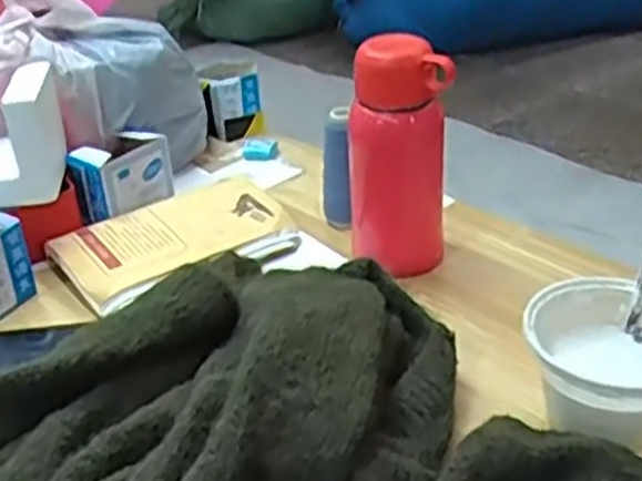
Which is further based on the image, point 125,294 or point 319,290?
point 125,294

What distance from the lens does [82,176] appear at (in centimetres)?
81.3

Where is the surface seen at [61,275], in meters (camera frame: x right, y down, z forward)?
(-0.232, 0.031, 0.773)

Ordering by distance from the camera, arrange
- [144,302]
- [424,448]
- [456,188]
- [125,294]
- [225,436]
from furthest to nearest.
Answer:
[456,188], [125,294], [144,302], [424,448], [225,436]

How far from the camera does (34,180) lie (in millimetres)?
767

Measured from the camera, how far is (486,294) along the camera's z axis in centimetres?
72.5

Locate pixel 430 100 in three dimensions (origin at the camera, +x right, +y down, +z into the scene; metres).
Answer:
(0.085, -0.109, 0.677)

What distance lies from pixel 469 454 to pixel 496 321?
0.636 feet

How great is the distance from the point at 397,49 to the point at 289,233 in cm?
20.2

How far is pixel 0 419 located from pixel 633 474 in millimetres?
385

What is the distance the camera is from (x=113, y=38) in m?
0.877

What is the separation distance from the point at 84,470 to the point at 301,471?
0.124m

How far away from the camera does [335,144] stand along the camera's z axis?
2.562 ft

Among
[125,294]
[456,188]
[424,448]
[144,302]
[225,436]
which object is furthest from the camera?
[456,188]

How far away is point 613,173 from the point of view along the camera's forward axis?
232.2 cm

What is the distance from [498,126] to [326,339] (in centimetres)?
208.8

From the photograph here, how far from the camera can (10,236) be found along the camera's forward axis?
0.721m

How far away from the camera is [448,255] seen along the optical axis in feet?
2.536

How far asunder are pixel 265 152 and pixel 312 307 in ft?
1.345

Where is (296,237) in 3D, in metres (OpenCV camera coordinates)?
(-0.022, -0.003, 0.797)

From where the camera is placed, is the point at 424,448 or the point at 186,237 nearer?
the point at 424,448

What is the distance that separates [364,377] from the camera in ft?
1.782

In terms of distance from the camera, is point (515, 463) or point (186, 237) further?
point (186, 237)
